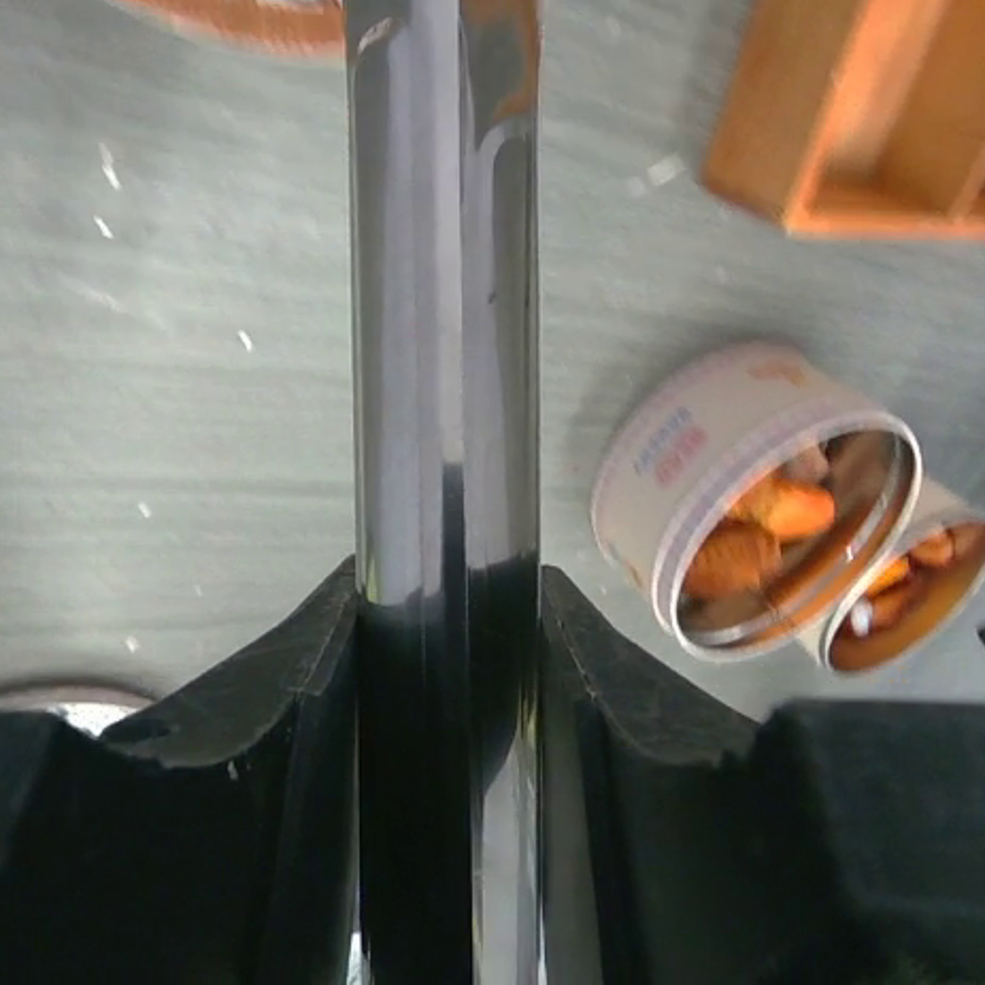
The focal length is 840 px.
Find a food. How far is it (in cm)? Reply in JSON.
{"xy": [737, 558], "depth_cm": 38.8}
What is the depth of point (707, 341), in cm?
36.4
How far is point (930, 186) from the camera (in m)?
0.32
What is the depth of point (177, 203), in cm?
24.1
